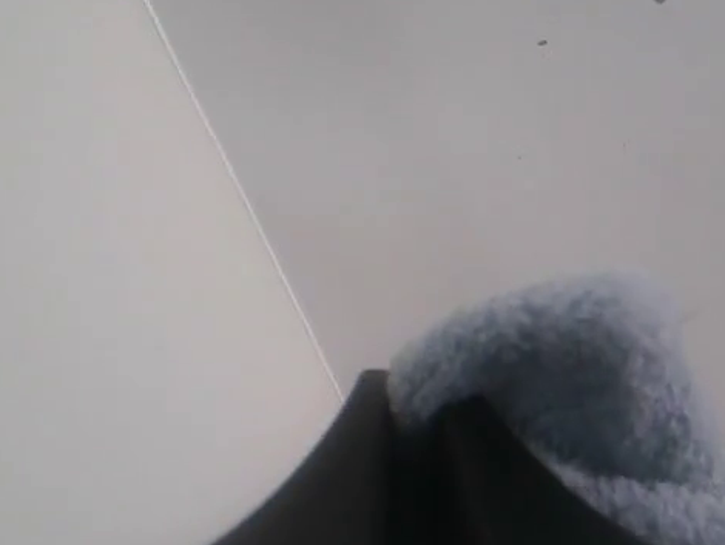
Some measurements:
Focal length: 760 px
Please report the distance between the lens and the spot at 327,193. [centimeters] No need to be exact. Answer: 72
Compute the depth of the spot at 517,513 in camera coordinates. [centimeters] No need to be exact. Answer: 7
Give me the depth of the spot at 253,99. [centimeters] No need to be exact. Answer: 70
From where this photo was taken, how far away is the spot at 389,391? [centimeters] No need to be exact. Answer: 11
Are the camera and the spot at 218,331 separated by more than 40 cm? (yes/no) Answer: yes
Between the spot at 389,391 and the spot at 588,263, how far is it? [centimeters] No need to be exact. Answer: 59
